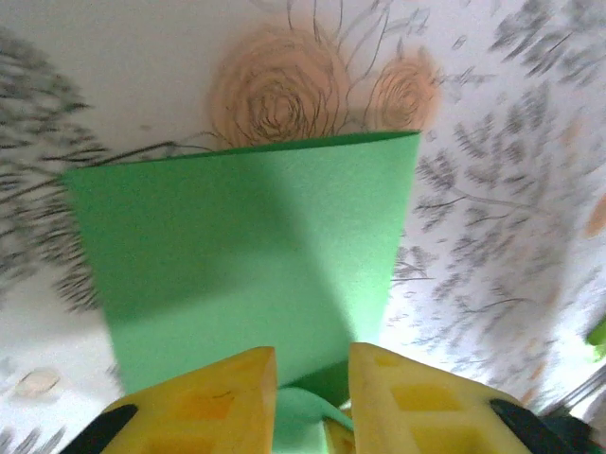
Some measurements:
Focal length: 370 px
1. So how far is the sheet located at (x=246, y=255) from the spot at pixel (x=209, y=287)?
0.5 inches
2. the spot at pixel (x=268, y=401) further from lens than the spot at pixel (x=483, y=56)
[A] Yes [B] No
[B]
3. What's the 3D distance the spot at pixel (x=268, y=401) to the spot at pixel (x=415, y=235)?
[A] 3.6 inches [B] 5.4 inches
[A]
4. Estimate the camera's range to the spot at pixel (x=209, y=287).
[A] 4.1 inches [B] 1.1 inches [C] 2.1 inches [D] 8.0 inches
[A]
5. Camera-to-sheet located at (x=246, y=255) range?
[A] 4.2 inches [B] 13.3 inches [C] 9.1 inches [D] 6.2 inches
[A]
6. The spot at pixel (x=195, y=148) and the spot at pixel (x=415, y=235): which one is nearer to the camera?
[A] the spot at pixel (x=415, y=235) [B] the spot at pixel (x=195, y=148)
[B]
